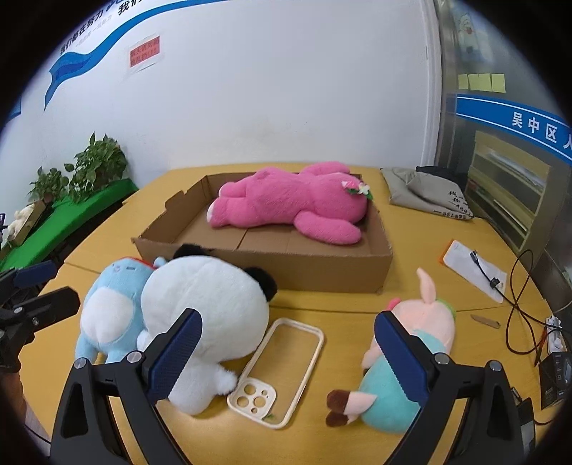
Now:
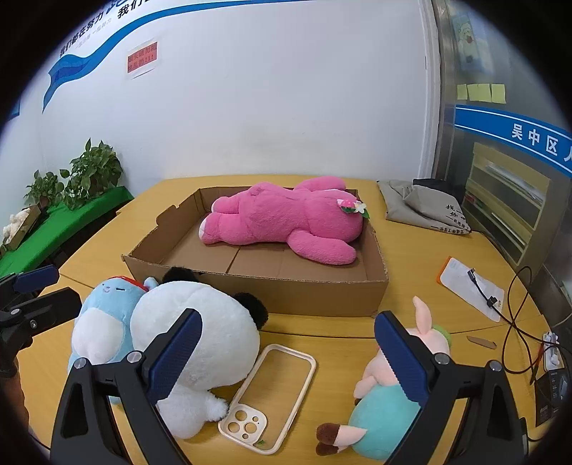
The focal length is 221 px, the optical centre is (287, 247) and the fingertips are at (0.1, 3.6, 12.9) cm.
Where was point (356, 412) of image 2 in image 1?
[365, 380]
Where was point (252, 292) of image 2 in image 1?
[261, 266]
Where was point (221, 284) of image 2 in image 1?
[231, 259]
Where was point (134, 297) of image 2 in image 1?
[144, 276]
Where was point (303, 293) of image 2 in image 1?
[310, 267]
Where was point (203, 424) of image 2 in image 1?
[212, 398]
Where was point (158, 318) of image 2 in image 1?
[169, 289]
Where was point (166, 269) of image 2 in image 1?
[176, 247]
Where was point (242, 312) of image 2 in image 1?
[252, 284]
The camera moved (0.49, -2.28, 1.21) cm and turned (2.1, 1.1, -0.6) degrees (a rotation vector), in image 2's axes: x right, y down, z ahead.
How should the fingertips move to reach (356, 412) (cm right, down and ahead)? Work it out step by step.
In image 1: (365, 380)
Lens distortion: too large to triangulate
Depth ≈ 15.2 cm
Right of the camera ≈ 6.3 cm
Down from the camera ≈ 15.0 cm
Offset = (right, down, depth) - fingertips = (6.3, 15.0, 15.2) - (0.1, 3.6, 12.9) = (6.2, 11.4, 2.3) cm
Between the fingers? no
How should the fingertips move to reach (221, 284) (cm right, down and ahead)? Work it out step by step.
In image 1: (231, 259)
Lens distortion: too large to triangulate
Depth ≈ 30.9 cm
Right of the camera ≈ -9.6 cm
Down from the camera ≈ 5.5 cm
Offset = (right, down, depth) - fingertips = (-9.6, 5.5, 30.9) - (0.1, 3.6, 12.9) = (-9.7, 1.9, 18.0) cm
Between the fingers? no
